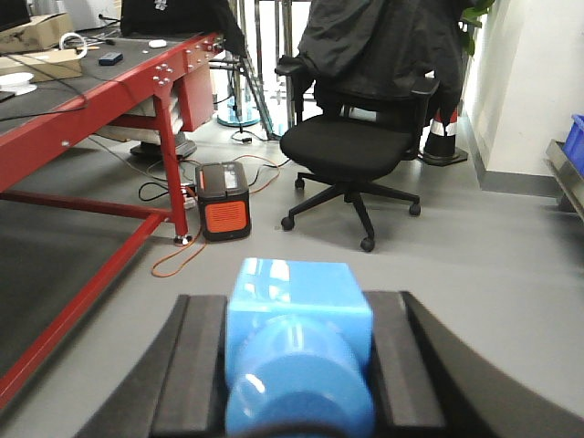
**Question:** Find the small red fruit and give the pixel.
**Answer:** Not in this picture

**Question:** the depth at the block in centimeters?
**Answer:** About 9 cm

**Question:** How much distance separates the camera from point (139,29) in centimeters?
**Answer:** About 193 cm

**Question:** Point (495,209) or point (144,366): which one is farther away from the camera?
**Answer:** Point (495,209)

